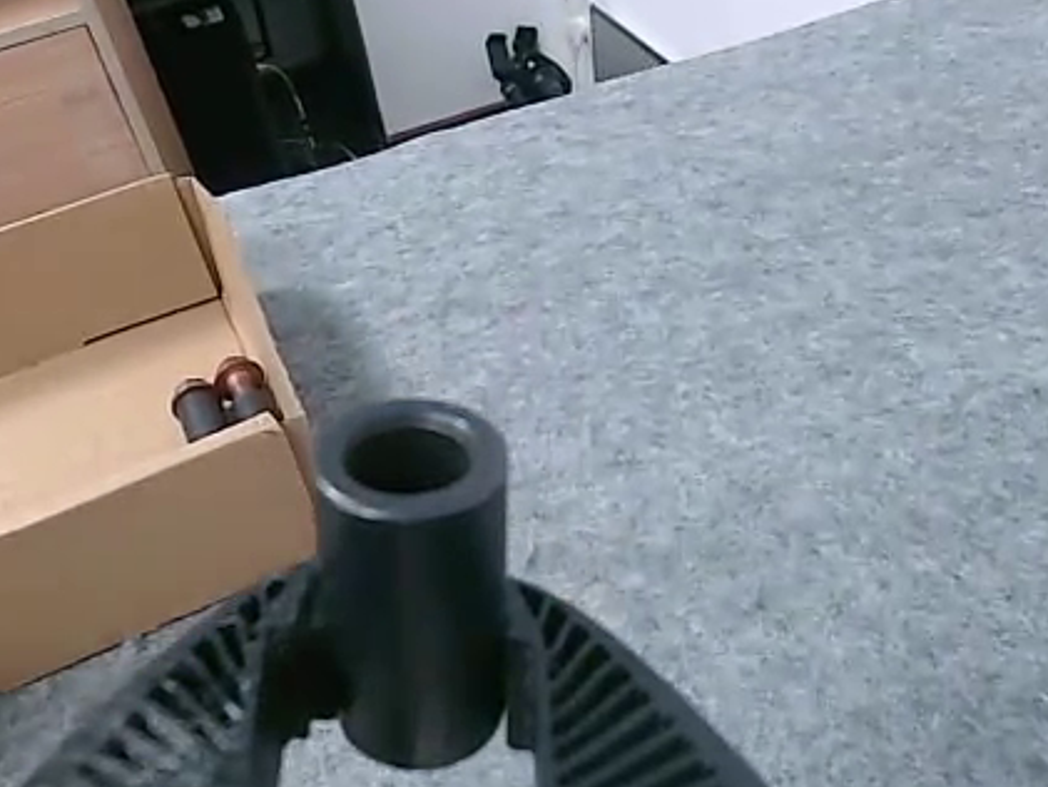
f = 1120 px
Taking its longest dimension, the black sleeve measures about 42 millimetres.
